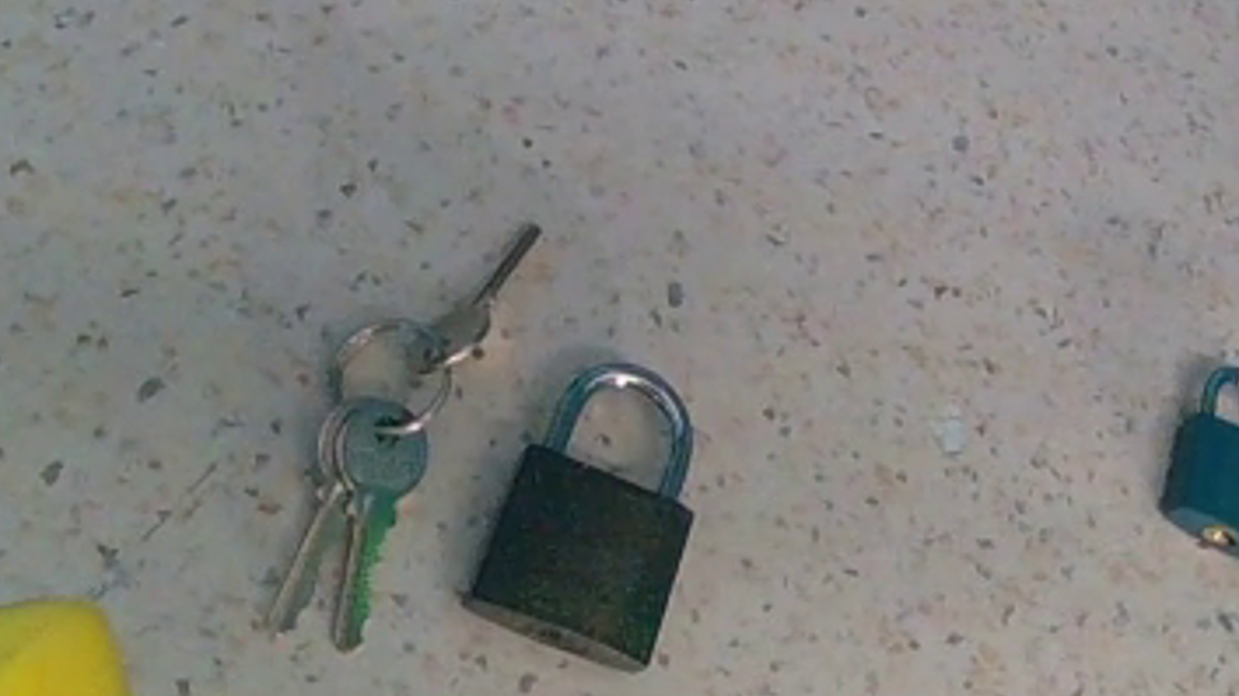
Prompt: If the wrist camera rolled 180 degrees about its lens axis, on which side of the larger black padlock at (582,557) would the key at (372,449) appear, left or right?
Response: Right

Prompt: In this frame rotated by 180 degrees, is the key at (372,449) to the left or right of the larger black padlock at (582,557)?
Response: Right

